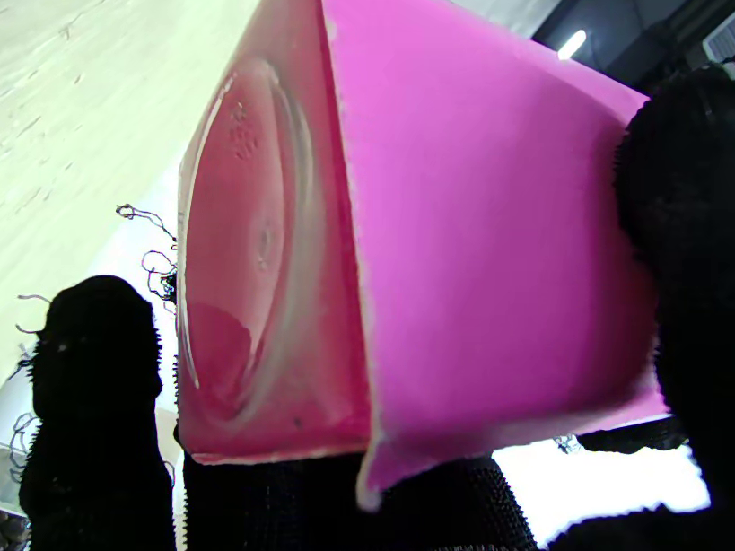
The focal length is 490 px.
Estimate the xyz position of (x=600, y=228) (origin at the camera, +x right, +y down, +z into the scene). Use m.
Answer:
(0.038, -0.008, 0.080)

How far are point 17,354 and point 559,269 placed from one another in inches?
20.19

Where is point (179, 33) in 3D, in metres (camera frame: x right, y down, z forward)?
(-0.173, -0.222, 0.441)

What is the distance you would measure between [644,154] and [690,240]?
0.016m

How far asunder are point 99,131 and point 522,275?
1.313 ft

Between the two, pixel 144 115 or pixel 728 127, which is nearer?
pixel 728 127

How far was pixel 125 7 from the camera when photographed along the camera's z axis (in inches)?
12.32

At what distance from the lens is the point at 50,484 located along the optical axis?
3.36 inches

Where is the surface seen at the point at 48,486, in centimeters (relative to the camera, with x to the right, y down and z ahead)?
(-5.6, 3.7, 8.5)

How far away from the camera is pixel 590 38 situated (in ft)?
10.194

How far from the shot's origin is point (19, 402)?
467mm

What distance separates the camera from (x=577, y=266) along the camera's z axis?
2.97 inches

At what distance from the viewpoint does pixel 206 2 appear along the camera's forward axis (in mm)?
472

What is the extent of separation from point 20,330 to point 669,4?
3567mm

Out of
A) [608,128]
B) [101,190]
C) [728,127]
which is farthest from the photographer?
[101,190]

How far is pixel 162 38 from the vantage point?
40.6 cm

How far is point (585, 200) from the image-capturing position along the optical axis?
3.17 inches

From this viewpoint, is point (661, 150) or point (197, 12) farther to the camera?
point (197, 12)

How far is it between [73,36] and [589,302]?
1.026 feet

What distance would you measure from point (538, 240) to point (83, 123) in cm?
36.4

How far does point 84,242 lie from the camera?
0.479m

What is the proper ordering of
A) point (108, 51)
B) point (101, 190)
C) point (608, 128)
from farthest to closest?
point (101, 190) > point (108, 51) > point (608, 128)
